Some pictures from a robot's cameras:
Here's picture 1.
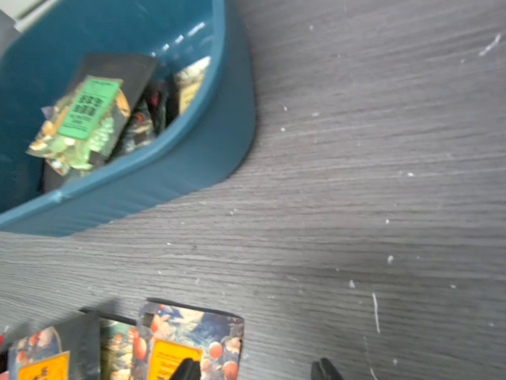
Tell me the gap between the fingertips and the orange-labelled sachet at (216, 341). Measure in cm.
6.3

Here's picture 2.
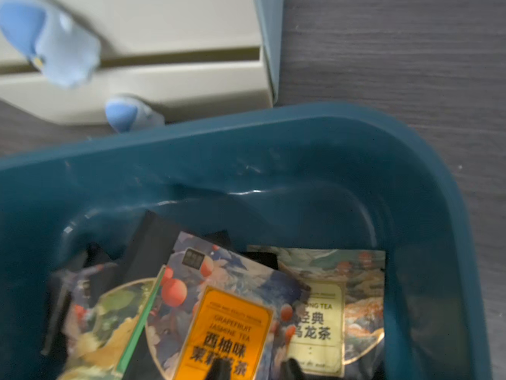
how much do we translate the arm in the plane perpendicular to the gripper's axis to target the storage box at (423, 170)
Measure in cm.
right by 5.9, up by 6.1

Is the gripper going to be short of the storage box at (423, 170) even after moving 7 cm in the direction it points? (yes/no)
No.

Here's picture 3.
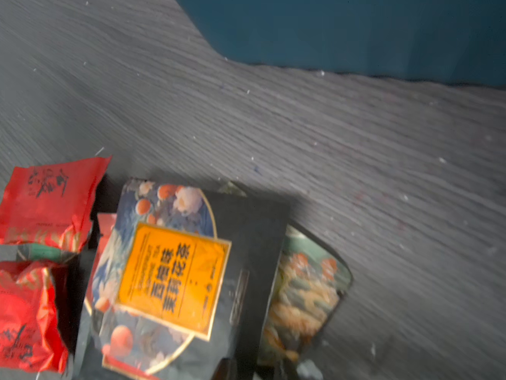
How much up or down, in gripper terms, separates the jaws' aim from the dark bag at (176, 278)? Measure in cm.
up by 2.2

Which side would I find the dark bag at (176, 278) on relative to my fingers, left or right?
left

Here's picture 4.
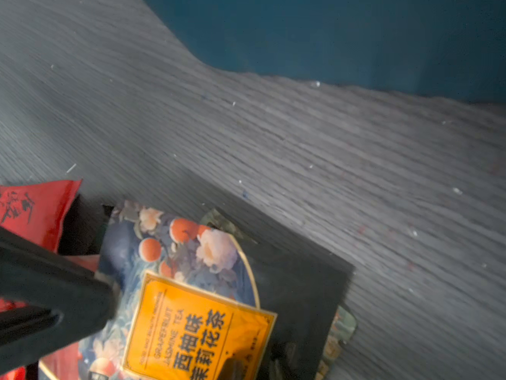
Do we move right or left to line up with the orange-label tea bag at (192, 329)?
left

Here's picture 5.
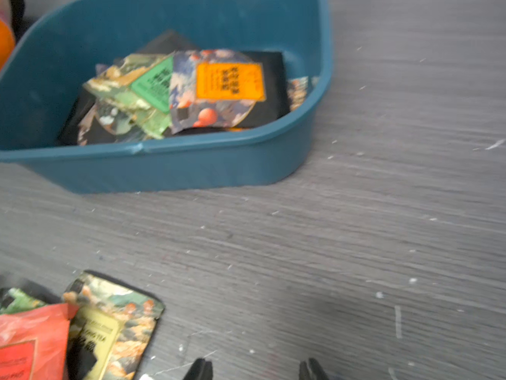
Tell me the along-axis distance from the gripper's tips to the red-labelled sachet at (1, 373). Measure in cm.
3.0

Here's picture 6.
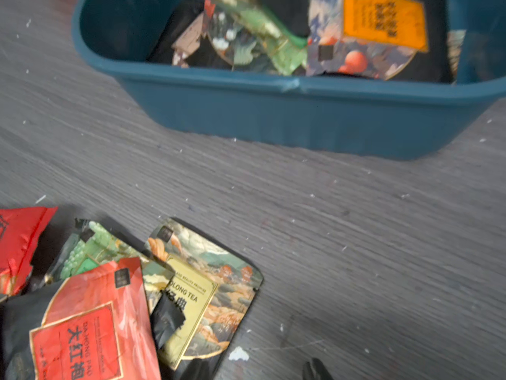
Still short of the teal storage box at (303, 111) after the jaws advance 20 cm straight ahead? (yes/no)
No.

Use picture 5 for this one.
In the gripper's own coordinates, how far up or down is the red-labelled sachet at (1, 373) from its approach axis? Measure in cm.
down by 4.7

